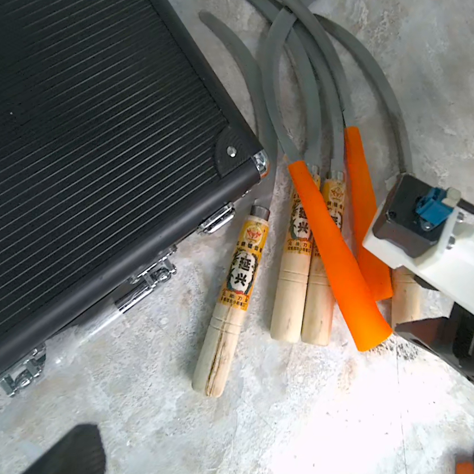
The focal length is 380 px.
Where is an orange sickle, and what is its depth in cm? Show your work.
Location: (368, 325)
Endpoints: (292, 180), (377, 345)
Span in the image = sqrt((377 - 292)^2 + (345 - 180)^2) = 186 px
True span ≈ 13.2 cm
Distance from the camera = focal length * true span / span in the image = 380 * 13.2 / 186 = 27.0 cm
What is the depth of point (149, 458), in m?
0.278
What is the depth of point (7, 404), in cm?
25.5
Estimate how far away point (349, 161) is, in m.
0.335
